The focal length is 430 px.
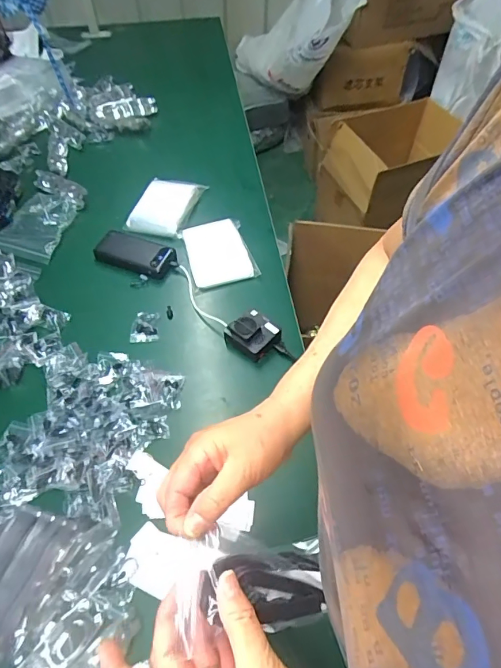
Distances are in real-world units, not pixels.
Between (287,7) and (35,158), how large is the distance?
1.861 m

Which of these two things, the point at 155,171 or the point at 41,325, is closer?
the point at 41,325

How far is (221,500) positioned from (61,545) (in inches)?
13.73

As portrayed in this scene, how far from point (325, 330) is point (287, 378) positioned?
0.200 feet

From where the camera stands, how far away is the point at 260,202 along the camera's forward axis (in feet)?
3.124

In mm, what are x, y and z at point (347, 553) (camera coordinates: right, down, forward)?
(50, 113, 221)

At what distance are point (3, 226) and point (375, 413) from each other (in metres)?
0.974

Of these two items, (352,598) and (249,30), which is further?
(249,30)

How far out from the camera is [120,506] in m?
0.603

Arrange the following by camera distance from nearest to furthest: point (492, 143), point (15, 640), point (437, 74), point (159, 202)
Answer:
point (492, 143) < point (15, 640) < point (159, 202) < point (437, 74)

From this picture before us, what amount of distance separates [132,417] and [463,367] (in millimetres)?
571

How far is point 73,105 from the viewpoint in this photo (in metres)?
1.223

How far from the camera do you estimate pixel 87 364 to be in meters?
0.727

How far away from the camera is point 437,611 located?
0.558 ft

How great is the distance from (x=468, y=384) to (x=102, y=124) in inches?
49.61

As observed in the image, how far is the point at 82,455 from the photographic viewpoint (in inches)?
24.45

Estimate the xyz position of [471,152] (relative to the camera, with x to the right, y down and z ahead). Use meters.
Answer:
(0.111, -0.091, 0.215)

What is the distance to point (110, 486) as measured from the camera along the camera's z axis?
61.0cm

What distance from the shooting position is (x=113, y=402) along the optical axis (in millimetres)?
686

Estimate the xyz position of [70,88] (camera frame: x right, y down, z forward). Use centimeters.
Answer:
(-53.8, -73.2, 127.8)

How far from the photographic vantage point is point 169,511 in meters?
0.340

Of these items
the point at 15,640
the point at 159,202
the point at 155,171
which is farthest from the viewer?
the point at 155,171
